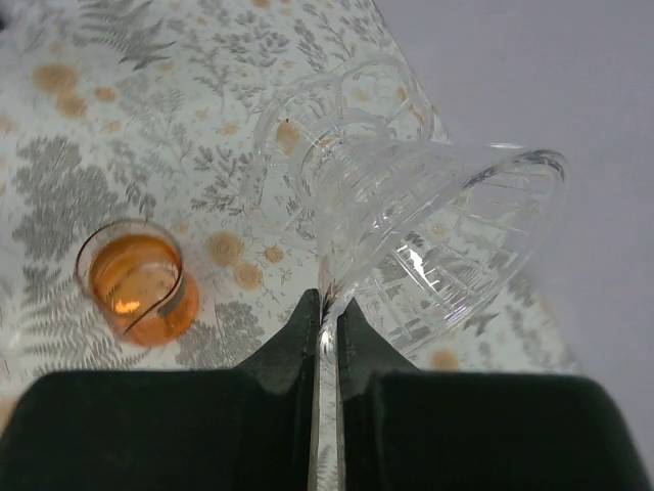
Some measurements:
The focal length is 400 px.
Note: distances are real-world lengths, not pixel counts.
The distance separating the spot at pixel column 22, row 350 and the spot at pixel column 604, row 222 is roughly 23.5 inches.
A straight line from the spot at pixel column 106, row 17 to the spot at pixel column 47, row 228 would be 11.5 inches long.
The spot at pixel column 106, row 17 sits 19.8 inches from the camera.
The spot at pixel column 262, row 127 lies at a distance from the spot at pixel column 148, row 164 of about 5.7 inches.
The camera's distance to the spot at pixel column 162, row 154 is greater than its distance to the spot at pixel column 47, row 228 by 2.4 inches.
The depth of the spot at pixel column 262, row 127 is 20.2 inches.
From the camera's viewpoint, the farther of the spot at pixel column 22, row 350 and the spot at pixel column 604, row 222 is the spot at pixel column 604, row 222.
